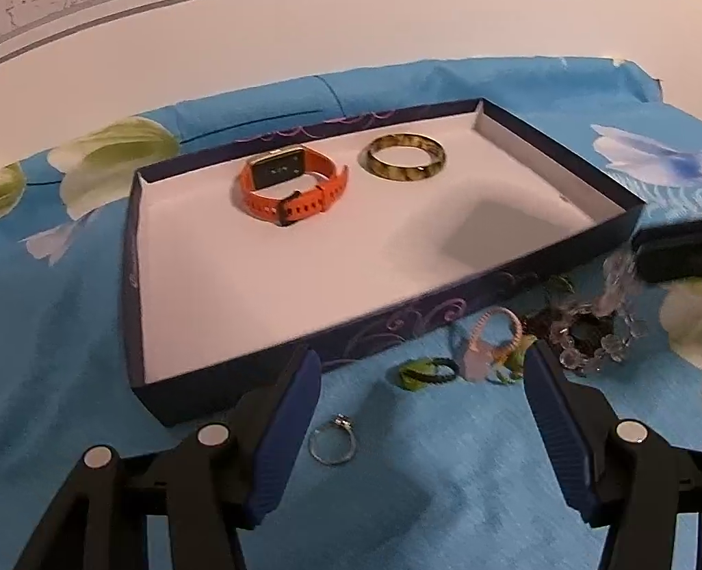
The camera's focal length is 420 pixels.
> Which is closer to the camera if you compare the point at (220, 358) and the point at (131, 363)?
the point at (131, 363)
> Would you say the point at (288, 330) sits under 9 cm away from the camera? Reply YES or NO.
NO
> In terms of depth, which comes first from the camera: the point at (453, 535) or the point at (176, 14)?
the point at (453, 535)
> Distance, the point at (131, 363) to the point at (288, 330) in centimetres?
7.7 cm
> Along the viewing direction, how far away is the point at (200, 54) in centimetres?
30.6 cm
